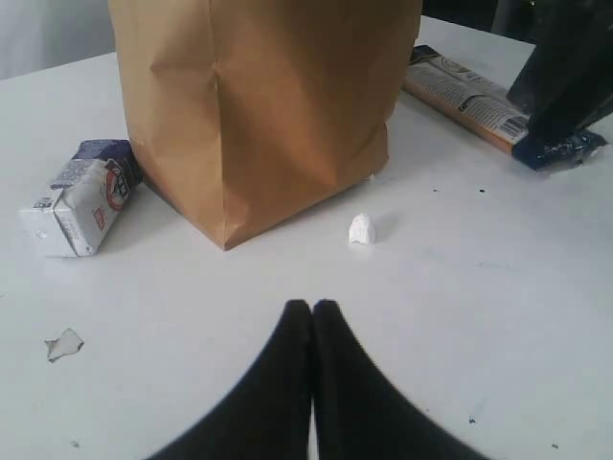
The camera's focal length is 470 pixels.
If I'm facing the camera, should I look to my right or left of the torn paper scrap seen at (362, 234) to find the small torn scrap seen at (69, 344)?
Options: left | right
Answer:
right
If I tell someone standing where the camera is to look right of the torn paper scrap seen at (362, 234) to find the small torn scrap seen at (69, 344), is that correct advice?
Options: yes | no
Answer:
no
